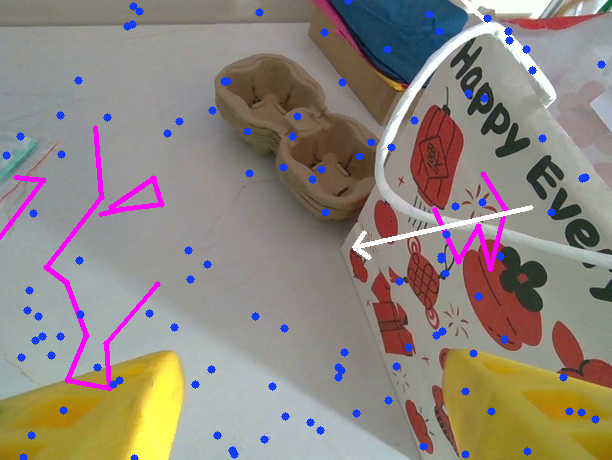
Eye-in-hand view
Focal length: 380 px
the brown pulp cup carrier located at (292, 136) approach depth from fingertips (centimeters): 31.7
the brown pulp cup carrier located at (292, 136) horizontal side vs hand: left
